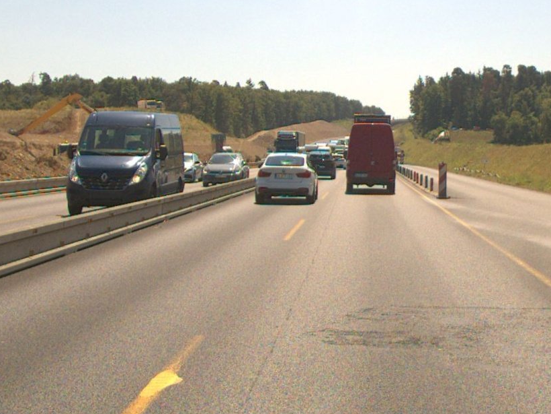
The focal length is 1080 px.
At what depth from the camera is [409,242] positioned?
61.7 ft

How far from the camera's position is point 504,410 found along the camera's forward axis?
260 inches

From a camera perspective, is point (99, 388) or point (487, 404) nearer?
point (487, 404)

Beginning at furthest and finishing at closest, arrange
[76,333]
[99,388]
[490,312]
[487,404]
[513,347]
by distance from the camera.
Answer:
[490,312] > [76,333] > [513,347] > [99,388] > [487,404]

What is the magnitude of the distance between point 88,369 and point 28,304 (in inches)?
140

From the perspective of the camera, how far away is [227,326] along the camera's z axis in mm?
9841

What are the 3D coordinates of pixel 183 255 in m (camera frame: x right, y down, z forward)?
(-1.36, 0.69, 16.43)

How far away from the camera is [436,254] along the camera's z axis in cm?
1684

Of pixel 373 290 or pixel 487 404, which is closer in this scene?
pixel 487 404

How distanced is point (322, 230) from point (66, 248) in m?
6.90

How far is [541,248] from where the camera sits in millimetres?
18069

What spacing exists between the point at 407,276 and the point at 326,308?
10.3 feet

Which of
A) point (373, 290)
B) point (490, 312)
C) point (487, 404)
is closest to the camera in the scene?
point (487, 404)

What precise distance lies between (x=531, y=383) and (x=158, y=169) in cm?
2043

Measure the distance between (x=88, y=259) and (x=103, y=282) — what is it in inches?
105

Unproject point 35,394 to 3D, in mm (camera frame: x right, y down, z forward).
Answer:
(-1522, 1134, 7183)

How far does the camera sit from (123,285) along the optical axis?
42.1 feet

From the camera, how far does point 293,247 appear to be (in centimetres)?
1800

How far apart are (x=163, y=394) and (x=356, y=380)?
4.31 ft

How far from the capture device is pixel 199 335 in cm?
926

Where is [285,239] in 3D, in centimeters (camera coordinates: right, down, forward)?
(18, 56, 1948)

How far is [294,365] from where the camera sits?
26.3ft

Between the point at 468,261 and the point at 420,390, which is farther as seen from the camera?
the point at 468,261
